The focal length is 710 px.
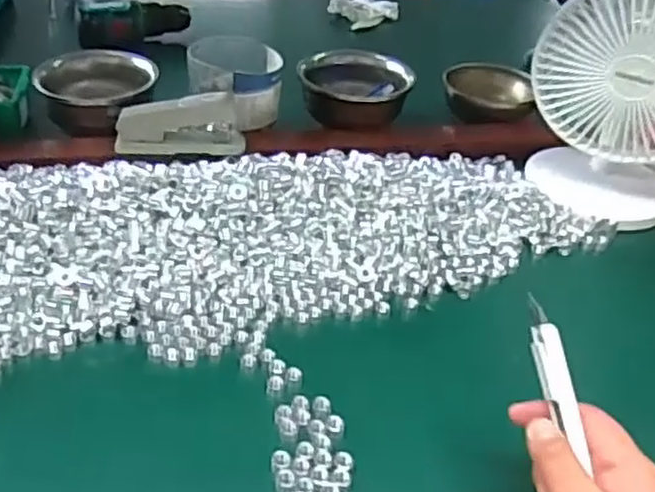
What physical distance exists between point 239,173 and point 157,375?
19.4cm

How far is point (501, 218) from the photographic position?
2.163 feet

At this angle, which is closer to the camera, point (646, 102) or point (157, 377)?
point (157, 377)

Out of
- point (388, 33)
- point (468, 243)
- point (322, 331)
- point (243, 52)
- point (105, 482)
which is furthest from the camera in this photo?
point (388, 33)

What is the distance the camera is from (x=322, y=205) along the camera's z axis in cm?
61.6

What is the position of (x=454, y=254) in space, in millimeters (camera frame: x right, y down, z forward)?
(108, 7, 620)

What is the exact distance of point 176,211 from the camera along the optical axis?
56.9 centimetres

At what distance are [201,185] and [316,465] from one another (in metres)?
0.256

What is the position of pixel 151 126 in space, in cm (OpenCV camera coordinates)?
(-17.3, -11.8, 68.2)

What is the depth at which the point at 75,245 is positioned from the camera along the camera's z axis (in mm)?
542

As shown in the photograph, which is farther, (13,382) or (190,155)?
(190,155)

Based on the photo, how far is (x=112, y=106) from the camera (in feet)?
2.323

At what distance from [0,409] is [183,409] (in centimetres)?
12.1

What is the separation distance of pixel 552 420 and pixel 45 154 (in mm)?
571

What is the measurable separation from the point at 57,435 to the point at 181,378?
0.291 feet

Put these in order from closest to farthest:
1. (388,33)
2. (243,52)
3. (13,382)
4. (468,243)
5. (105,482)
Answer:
(105,482), (13,382), (468,243), (243,52), (388,33)

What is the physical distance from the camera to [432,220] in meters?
0.640

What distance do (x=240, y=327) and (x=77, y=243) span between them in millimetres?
146

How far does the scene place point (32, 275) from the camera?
0.523 m

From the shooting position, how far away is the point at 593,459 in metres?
0.395

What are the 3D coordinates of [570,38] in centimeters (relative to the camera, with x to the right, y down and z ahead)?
(21.3, -18.3, 63.7)

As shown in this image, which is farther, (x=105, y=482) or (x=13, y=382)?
(x=13, y=382)

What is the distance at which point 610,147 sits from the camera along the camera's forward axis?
68.5cm
